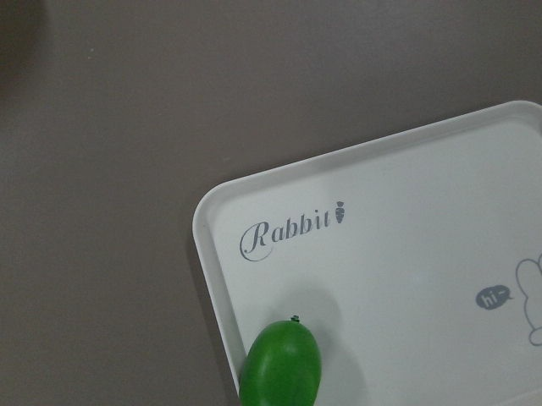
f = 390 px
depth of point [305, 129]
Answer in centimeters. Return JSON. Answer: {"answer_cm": 31.9}
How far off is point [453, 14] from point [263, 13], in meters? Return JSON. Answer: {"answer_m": 0.167}
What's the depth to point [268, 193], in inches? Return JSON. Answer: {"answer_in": 12.1}
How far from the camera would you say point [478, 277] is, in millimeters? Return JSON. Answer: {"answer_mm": 301}
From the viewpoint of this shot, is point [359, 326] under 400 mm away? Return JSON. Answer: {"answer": true}
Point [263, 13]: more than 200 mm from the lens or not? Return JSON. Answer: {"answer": true}
